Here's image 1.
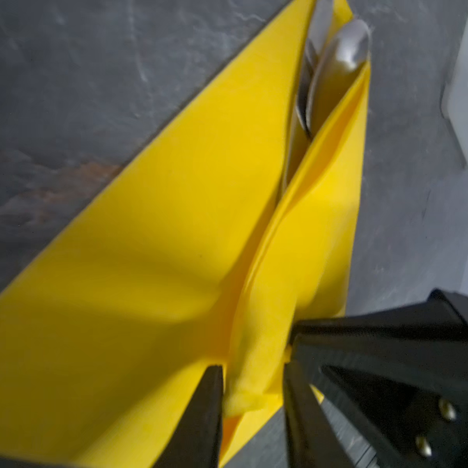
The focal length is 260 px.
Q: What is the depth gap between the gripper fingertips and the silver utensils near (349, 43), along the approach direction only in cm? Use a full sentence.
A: The fingertips would come level with the silver utensils near (349, 43) after a forward move of 6.5 centimeters.
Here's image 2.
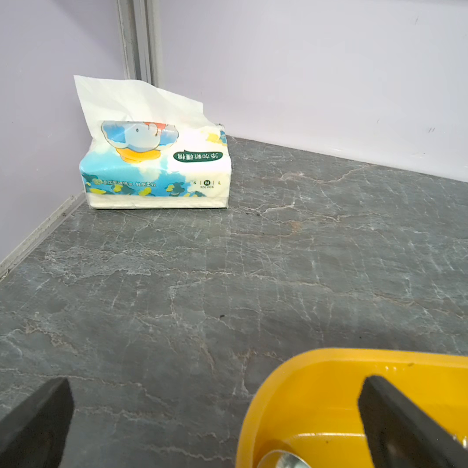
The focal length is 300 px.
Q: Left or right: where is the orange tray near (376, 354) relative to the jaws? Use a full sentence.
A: Relative to the end effector, the orange tray near (376, 354) falls on the right.
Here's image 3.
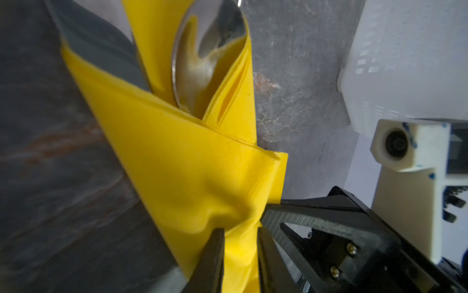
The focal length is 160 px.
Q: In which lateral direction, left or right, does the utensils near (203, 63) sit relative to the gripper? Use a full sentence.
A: Aligning the TCP with the utensils near (203, 63) requires a shift to the left.
